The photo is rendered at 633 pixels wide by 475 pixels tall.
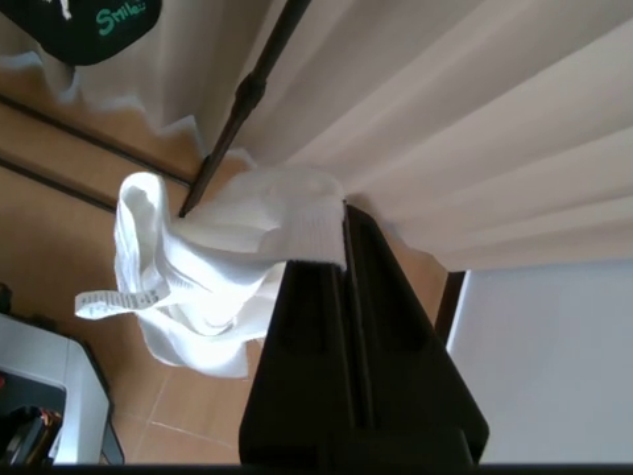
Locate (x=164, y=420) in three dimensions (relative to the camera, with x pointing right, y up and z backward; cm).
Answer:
(-43.2, -52.0, -119.9)

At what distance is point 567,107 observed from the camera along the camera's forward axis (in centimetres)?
66.9

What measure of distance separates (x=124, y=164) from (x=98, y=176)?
0.267 ft

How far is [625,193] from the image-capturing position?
0.829m

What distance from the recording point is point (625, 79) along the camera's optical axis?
58.6 cm

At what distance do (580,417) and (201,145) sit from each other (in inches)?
49.78

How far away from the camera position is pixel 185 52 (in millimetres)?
946

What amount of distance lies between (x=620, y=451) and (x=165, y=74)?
51.42 inches

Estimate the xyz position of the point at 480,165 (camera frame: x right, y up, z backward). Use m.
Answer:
(0.347, 0.151, -0.916)

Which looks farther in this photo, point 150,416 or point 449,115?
point 150,416

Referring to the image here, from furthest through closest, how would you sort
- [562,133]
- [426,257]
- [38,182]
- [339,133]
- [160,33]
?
1. [426,257]
2. [38,182]
3. [339,133]
4. [160,33]
5. [562,133]

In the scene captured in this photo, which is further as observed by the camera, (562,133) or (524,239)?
(524,239)

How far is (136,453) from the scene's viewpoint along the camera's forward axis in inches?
45.43

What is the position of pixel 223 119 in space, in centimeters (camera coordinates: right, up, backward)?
(-23.8, 30.1, -109.4)

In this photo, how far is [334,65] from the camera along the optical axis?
0.830 metres

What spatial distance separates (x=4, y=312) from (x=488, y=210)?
1.173m

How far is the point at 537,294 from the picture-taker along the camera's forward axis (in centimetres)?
126.3

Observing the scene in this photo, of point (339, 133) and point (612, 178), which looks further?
point (339, 133)

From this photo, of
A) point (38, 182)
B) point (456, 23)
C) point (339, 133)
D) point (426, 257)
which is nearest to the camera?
point (456, 23)

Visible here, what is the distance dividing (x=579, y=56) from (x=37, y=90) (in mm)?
1313

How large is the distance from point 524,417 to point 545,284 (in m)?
0.375

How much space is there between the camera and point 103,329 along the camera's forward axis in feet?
3.838

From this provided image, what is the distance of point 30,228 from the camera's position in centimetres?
113.6
